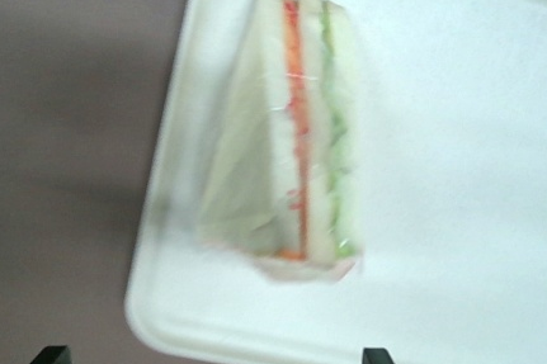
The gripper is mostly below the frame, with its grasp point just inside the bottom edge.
Prompt: I need the distance between the fingertips and the tray at column 509, row 176. Tell me briefly.
Response: Estimated at 228 millimetres.

